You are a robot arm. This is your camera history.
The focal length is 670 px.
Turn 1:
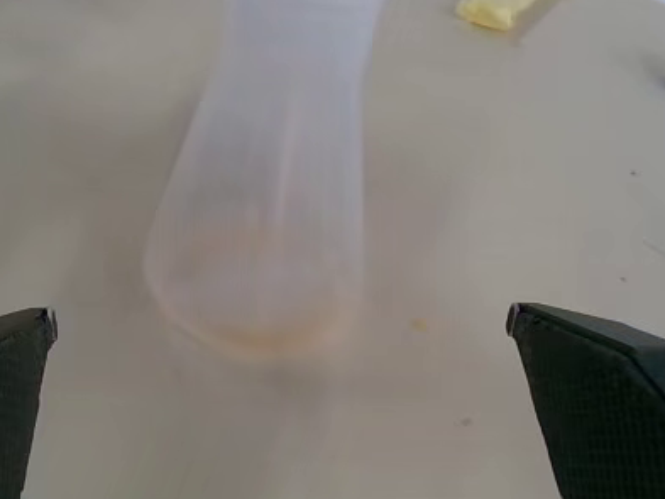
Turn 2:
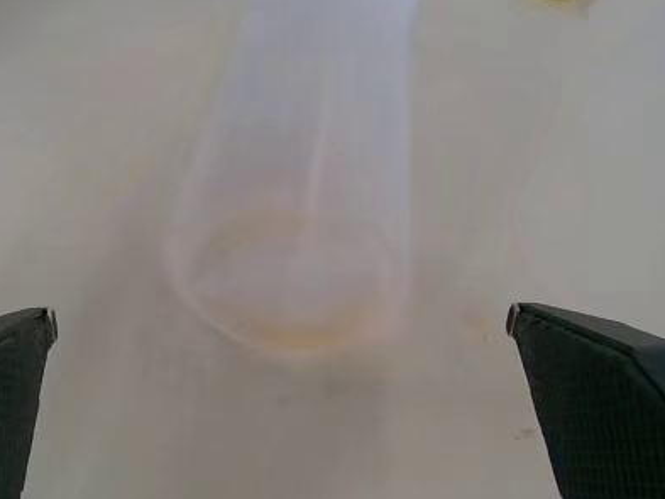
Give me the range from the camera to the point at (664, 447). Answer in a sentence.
The point at (664, 447) is at a depth of 71 mm.
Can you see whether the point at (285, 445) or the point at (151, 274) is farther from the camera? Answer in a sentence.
Comparing the point at (285, 445) with the point at (151, 274), the object at greater depth is the point at (151, 274).
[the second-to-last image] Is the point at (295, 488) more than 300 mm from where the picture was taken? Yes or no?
no
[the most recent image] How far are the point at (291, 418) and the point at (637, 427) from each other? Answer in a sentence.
The segment joining the point at (291, 418) and the point at (637, 427) has a length of 139 mm.
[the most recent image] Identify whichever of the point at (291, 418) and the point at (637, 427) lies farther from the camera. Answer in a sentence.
Of the point at (291, 418) and the point at (637, 427), the one with the larger depth is the point at (291, 418).
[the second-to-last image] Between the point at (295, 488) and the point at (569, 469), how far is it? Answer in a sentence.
The distance separating the point at (569, 469) and the point at (295, 488) is roughly 134 mm.
